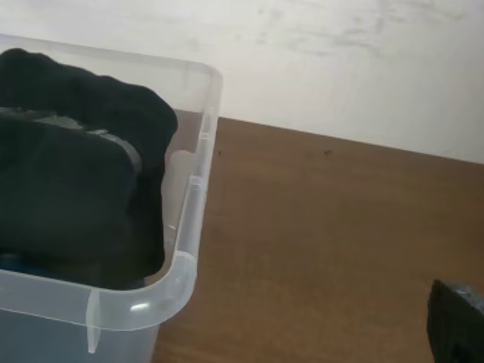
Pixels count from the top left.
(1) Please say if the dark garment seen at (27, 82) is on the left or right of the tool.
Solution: For the dark garment seen at (27, 82), it's left.
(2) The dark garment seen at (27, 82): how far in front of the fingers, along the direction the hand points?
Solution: Estimated 18.5 cm.
